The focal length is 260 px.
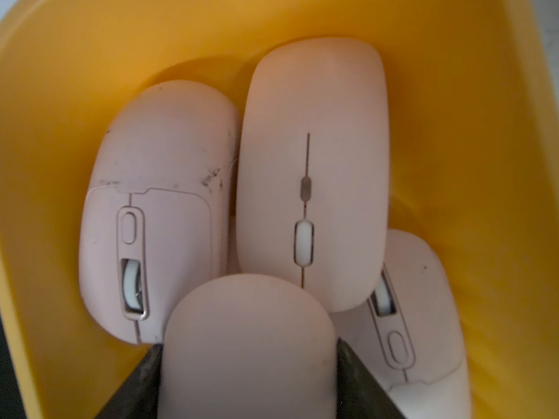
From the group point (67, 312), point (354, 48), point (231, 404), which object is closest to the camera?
point (231, 404)

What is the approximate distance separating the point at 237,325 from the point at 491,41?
0.10 meters

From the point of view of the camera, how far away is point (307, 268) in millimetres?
97

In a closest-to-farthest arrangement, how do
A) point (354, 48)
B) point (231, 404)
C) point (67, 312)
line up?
point (231, 404), point (67, 312), point (354, 48)

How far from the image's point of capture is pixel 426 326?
0.346ft

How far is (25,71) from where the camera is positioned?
0.252 ft

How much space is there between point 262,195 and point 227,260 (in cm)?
2.9

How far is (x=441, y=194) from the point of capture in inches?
4.35

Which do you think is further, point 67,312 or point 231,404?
point 67,312

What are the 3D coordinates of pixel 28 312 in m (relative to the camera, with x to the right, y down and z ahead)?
(-0.082, 0.032, 0.077)

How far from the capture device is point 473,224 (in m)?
0.10

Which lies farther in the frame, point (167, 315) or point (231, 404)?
point (167, 315)

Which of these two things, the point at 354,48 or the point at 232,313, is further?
the point at 354,48

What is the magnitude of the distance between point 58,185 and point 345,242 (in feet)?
0.36

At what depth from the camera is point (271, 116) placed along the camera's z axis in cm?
10.1

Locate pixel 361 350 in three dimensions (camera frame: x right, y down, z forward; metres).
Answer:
(0.031, 0.051, 0.105)

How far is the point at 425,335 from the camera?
10.5 centimetres

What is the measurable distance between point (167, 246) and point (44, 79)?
0.07 meters

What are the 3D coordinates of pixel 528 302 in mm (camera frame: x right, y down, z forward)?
(74, 26, 88)

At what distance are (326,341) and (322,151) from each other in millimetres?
59

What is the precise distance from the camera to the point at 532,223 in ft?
0.26

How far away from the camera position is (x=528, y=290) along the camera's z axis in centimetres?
8.7
